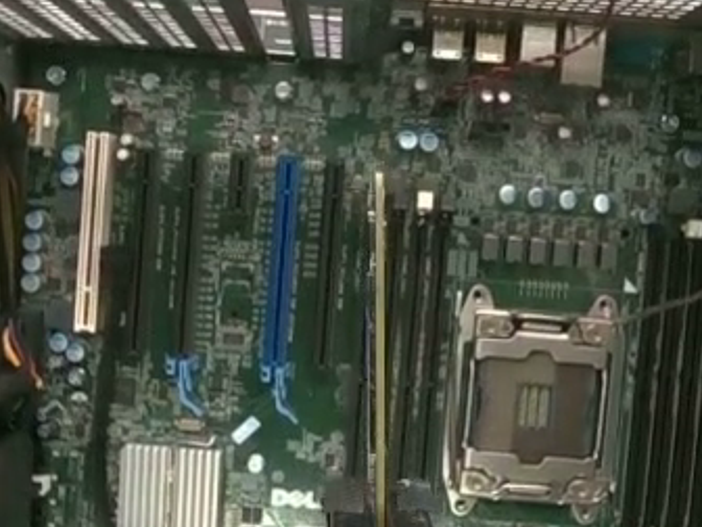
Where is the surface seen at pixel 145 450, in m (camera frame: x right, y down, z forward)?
(-0.090, 0.082, 0.361)

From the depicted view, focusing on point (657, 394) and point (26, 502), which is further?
point (657, 394)

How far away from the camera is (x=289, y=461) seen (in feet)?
1.208

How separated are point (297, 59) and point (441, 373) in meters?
0.152

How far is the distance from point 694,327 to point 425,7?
18.3 cm

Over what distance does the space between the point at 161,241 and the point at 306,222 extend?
0.064m

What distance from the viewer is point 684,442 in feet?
1.204

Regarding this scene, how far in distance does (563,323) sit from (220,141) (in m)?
0.170

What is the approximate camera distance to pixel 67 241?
1.186ft

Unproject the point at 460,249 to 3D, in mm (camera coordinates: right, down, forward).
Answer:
(48, -6, 364)

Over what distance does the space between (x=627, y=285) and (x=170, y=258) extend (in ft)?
0.665

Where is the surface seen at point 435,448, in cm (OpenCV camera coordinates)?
(3.8, 8.2, 36.6)

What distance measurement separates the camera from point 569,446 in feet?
1.201

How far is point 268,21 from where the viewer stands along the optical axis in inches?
11.64

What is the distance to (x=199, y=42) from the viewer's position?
337 mm

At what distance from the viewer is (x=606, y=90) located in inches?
14.25

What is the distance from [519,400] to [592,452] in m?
0.040

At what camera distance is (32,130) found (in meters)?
0.334

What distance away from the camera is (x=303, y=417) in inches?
14.46

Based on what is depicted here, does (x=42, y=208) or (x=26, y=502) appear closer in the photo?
(x=26, y=502)
